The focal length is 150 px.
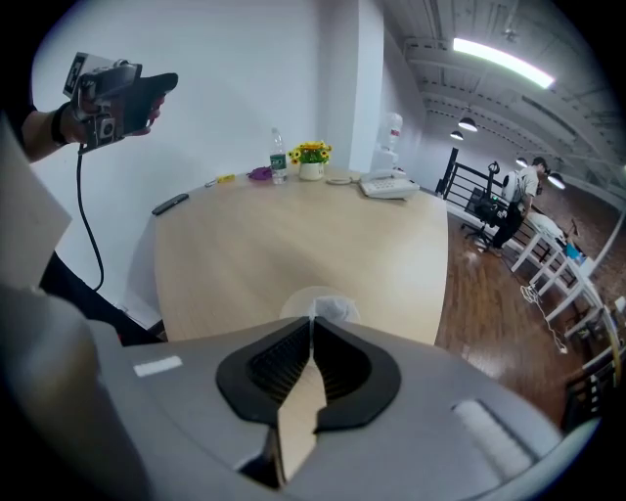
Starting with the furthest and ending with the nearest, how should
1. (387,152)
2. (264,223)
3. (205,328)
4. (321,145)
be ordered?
(387,152) → (321,145) → (264,223) → (205,328)

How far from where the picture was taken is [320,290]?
22.0 centimetres

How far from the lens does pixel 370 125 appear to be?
1113 millimetres

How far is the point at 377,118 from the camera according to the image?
1.143 metres

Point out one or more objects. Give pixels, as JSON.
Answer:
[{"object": "white wall", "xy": [245, 87]}, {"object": "cup", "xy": [321, 299]}]

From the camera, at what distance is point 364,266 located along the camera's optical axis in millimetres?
259

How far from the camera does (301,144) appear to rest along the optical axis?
55.5 centimetres

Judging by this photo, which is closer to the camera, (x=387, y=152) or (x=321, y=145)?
(x=321, y=145)

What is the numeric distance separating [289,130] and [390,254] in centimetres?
105.4

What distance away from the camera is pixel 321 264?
0.261 metres

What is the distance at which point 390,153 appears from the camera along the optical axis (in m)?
1.446

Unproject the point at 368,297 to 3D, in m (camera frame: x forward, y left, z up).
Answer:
(0.210, -0.083, -0.078)

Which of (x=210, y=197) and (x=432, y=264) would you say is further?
(x=210, y=197)

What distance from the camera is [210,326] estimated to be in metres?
0.165

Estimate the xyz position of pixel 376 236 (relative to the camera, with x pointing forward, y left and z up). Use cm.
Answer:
(32.9, -14.6, 2.5)

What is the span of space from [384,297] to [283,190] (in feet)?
1.646

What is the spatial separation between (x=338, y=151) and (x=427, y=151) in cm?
492.4

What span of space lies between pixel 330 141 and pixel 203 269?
1.343 meters
